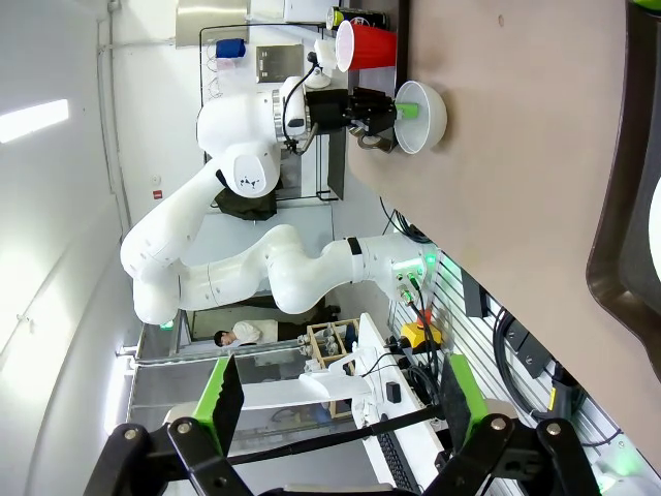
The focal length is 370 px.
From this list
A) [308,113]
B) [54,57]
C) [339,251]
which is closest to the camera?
[308,113]

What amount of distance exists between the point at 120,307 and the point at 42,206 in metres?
1.768

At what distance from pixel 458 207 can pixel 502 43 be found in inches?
9.58

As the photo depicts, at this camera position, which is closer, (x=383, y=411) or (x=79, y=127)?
(x=383, y=411)

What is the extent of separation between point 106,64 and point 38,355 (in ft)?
9.550

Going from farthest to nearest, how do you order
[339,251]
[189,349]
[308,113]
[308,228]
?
[308,228], [189,349], [339,251], [308,113]

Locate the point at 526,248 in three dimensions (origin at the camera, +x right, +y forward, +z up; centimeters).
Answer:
(22.2, 39.8, 1.0)

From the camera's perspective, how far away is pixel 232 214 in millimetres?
4538

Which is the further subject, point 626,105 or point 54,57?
point 54,57

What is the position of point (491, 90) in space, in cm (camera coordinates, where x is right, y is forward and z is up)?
(19.6, 41.3, 21.0)

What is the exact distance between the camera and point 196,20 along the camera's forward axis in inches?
127.53

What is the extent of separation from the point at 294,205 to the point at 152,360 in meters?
2.650

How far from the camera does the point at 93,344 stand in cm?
298.0

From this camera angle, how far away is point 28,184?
2.007 metres

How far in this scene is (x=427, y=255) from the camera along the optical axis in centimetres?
90.2

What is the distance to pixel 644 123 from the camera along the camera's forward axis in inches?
8.48

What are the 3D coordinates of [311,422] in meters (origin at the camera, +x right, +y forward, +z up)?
(-0.214, 3.092, -1.460)

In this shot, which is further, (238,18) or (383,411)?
(238,18)

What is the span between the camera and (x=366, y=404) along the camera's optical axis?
1.222m

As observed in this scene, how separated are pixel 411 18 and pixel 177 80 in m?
3.746

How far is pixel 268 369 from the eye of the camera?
382.7cm

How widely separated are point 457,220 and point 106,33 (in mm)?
4173

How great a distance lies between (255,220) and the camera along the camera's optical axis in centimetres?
464.7
